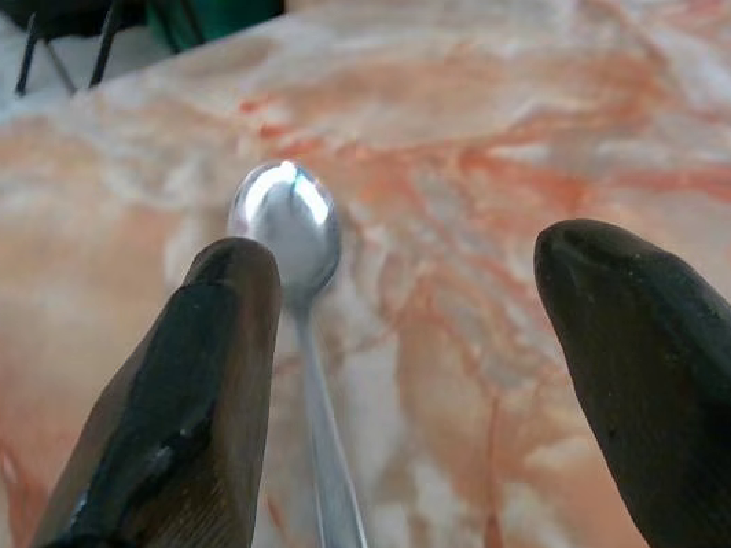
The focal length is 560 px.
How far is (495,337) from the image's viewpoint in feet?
0.640

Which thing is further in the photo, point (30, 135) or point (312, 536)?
point (30, 135)

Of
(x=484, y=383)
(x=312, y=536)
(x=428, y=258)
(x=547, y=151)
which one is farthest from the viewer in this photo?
(x=547, y=151)

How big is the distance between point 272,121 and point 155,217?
0.261ft

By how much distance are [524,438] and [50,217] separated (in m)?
0.197

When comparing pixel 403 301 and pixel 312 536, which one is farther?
pixel 403 301

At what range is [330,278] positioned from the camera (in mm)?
203

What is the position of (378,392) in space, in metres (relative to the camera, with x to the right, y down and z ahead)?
(0.004, 0.038, 0.178)

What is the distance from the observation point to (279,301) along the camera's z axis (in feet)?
0.344

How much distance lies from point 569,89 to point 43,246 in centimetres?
27.0

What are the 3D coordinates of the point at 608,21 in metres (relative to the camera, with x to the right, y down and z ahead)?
(0.158, -0.165, 0.360)

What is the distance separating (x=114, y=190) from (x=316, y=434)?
0.139 meters

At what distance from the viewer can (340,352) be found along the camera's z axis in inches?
7.35

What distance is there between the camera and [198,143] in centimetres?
25.3

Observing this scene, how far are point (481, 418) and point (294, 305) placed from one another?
0.075m

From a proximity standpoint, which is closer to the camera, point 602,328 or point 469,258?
point 602,328

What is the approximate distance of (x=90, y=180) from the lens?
232 millimetres

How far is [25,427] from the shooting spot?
6.33 inches

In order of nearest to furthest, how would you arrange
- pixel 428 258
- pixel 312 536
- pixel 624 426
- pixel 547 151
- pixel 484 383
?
1. pixel 624 426
2. pixel 312 536
3. pixel 484 383
4. pixel 428 258
5. pixel 547 151

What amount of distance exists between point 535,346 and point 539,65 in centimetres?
19.6

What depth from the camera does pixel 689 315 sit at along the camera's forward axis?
2.61 inches

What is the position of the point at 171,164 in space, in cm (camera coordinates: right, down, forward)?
(-8.6, -4.9, 24.2)

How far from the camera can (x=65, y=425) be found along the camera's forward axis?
162 mm
